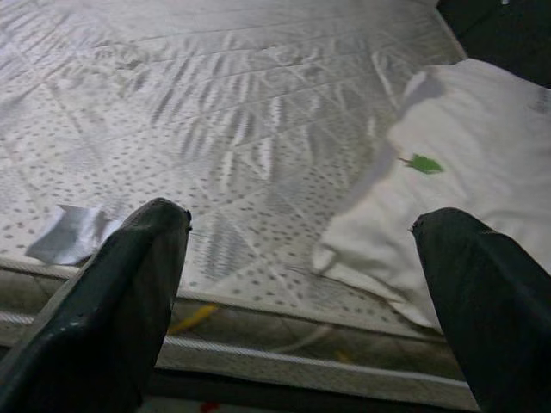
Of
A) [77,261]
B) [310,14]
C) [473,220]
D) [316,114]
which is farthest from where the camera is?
[310,14]

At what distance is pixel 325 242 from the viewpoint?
0.474 m

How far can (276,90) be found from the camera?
760 mm

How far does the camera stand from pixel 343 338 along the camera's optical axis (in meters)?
0.444

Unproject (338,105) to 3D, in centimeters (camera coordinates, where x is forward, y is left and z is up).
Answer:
(77.3, -14.2, 21.6)

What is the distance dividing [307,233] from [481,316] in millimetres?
448

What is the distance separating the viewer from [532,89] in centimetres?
63.4

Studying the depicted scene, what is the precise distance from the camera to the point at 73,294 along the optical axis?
0.059 metres

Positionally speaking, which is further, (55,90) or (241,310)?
(55,90)

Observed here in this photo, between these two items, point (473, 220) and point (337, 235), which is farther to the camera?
point (337, 235)

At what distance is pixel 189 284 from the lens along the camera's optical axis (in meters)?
0.434

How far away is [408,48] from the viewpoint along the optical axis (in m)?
1.063

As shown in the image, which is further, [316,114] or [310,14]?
[310,14]

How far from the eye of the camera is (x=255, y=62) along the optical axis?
82.2cm

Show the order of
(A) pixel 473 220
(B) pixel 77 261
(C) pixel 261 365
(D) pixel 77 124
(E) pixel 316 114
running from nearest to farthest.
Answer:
(A) pixel 473 220
(B) pixel 77 261
(C) pixel 261 365
(D) pixel 77 124
(E) pixel 316 114

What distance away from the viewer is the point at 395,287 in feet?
1.441

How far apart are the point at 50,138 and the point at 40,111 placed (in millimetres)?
74

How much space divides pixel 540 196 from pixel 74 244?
0.563m

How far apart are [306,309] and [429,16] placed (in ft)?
4.232

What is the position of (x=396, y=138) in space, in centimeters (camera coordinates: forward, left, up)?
(53.8, -18.8, 9.9)

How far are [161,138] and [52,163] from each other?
6.46 inches

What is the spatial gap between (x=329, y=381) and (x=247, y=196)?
0.994 feet

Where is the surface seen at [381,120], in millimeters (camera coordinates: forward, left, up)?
(772, -237, 182)
